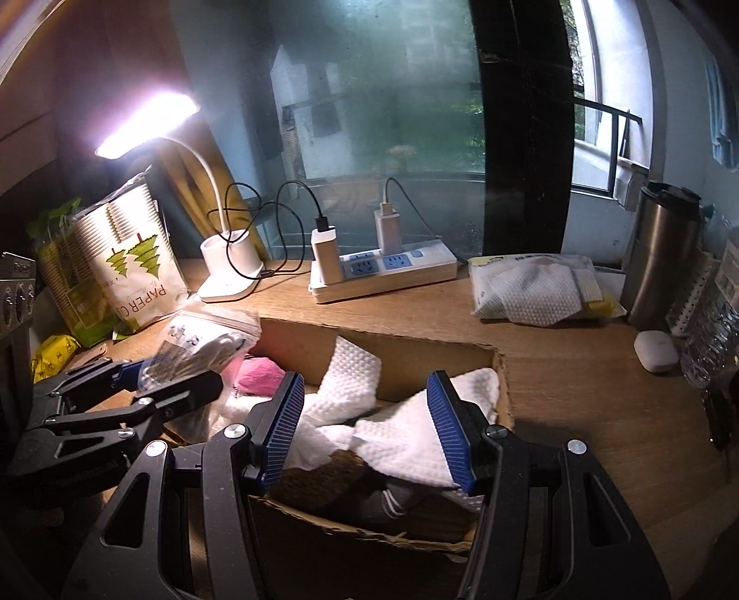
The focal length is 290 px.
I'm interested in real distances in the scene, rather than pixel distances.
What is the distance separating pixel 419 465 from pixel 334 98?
495mm

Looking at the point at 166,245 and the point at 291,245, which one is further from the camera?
the point at 291,245

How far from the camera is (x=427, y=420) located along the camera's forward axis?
0.161 meters

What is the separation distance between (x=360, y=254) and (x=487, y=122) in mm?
290

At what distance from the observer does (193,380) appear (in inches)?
4.96

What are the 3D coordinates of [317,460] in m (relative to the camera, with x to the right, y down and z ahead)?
(-0.027, 0.090, 0.143)

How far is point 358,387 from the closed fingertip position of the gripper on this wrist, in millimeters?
69

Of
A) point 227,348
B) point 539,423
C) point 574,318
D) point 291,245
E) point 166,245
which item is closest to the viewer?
point 227,348

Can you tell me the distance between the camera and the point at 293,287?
39.7 cm

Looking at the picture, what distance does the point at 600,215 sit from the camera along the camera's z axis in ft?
4.407

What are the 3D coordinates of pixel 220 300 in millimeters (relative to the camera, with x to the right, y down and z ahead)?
(-217, -2, 390)

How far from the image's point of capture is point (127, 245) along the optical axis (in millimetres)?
293

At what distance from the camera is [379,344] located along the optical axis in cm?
19.9

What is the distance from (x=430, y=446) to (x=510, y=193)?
1.351 feet

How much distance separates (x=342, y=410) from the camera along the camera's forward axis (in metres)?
0.186

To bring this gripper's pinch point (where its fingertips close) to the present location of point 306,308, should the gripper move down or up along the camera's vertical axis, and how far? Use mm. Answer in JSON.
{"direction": "up", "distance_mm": 29}

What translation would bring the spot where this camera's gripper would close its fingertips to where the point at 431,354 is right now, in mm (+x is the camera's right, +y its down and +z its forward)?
(44, 0, 60)

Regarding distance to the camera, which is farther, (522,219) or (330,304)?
(522,219)

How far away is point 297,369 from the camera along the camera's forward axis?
0.805 ft

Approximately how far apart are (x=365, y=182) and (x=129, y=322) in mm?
466

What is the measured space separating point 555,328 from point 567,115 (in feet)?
0.979

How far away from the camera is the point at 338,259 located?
1.066 feet

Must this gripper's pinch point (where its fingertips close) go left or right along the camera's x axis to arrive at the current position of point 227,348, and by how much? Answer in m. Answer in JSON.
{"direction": "left", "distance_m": 0.079}

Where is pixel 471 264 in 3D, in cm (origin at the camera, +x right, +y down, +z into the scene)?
(14.0, -5.0, 35.5)

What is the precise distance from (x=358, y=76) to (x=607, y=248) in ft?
6.714

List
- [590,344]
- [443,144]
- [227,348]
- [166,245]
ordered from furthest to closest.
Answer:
[443,144] > [166,245] > [590,344] > [227,348]

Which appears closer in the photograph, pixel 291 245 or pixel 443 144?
pixel 443 144
